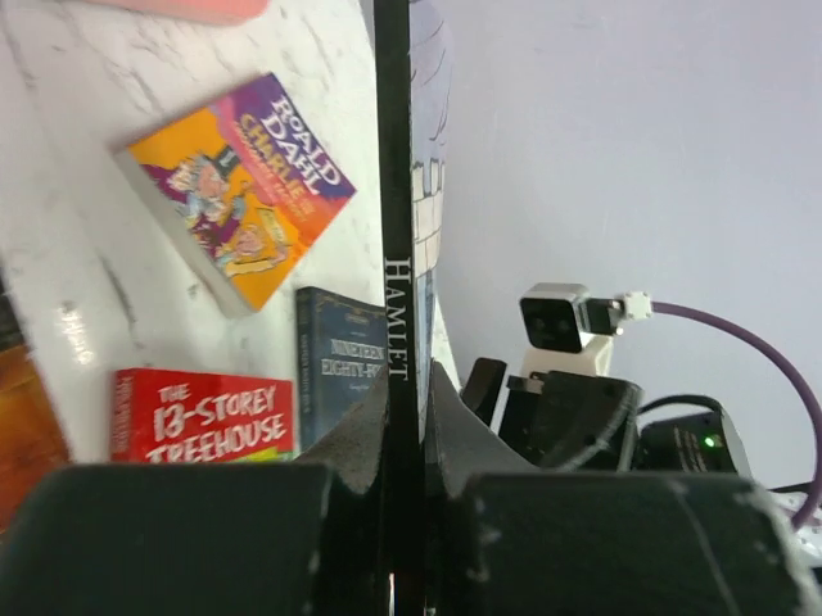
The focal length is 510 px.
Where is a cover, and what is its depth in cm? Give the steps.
Pixel: (254, 189)
Endpoints: (199, 110), (302, 253)
Span in the image = √((302 - 199)² + (253 - 110)²) = 176 px
Physical span ≈ 12.5 cm
Distance = focal length · physical span / span in the image = 510 · 12.5 / 176 = 36.2 cm
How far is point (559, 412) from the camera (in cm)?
30.3
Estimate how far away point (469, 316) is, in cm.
85.9
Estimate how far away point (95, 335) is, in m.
0.268
